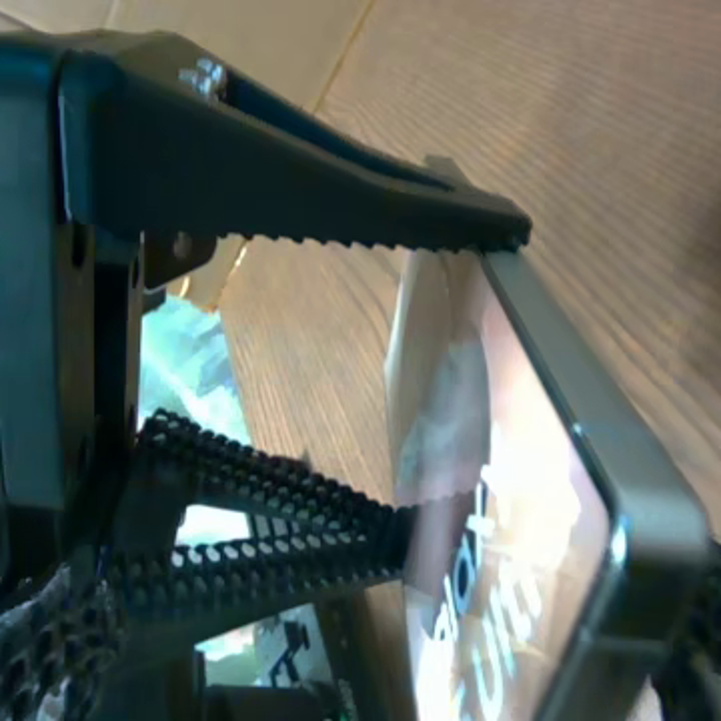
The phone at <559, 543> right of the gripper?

Yes

